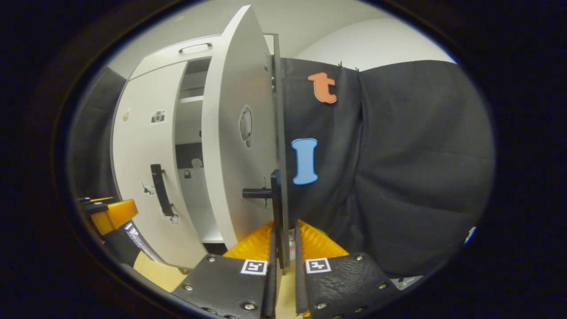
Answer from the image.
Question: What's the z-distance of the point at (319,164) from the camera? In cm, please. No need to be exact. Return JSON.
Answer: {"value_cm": 84}

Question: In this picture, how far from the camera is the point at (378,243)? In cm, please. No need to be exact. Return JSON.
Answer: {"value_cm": 69}

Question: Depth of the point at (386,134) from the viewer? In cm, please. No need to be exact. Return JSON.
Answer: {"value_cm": 72}

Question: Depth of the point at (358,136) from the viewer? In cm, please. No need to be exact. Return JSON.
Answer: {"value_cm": 86}

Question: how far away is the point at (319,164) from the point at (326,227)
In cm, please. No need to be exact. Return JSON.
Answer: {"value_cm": 60}

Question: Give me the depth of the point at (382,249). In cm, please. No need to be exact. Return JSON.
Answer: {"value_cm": 64}

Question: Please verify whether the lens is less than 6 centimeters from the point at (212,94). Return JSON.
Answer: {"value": false}

